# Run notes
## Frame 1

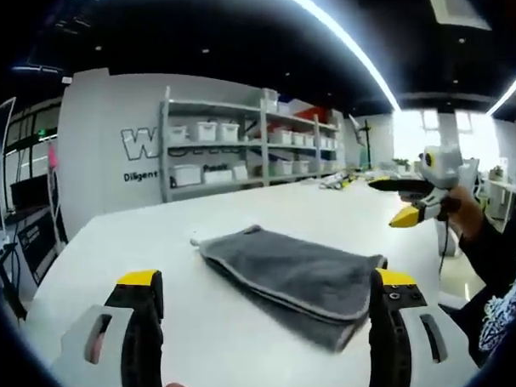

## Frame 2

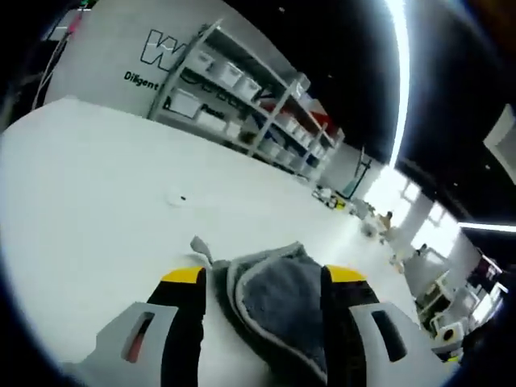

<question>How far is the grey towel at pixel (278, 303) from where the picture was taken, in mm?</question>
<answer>137</answer>
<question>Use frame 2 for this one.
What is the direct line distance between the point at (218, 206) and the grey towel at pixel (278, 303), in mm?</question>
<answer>205</answer>
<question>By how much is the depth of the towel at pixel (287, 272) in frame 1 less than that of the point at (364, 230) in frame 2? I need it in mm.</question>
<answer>752</answer>
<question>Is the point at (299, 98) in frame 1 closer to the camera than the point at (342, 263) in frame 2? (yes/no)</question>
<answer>No</answer>
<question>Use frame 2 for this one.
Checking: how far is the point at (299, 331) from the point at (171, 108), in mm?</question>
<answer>2256</answer>
